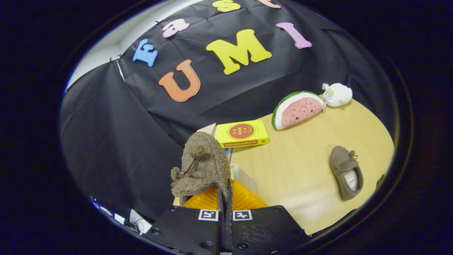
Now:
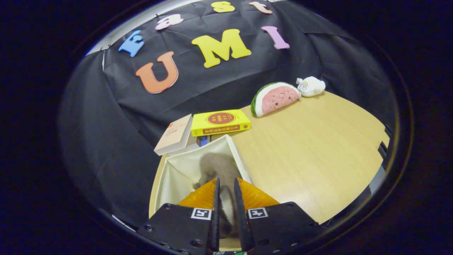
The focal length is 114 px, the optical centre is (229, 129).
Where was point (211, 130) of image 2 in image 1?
[231, 144]
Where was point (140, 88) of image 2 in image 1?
[166, 97]
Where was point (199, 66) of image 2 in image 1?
[219, 73]
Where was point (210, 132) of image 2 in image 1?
[230, 145]
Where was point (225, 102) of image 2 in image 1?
[250, 108]
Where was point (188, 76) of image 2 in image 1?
[209, 84]
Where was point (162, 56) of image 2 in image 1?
[181, 65]
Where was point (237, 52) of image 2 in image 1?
[256, 55]
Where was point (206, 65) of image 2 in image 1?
[226, 72]
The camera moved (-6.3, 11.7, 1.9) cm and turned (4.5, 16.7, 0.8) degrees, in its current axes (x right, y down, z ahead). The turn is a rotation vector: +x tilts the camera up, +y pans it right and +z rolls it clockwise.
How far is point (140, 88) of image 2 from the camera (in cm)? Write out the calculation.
Match in image 1: (166, 97)
Lens distortion: too large to triangulate
Depth ≈ 61.0 cm
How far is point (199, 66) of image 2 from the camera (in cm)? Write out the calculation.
Match in image 1: (219, 73)
Lens distortion: too large to triangulate
Depth ≈ 63.9 cm
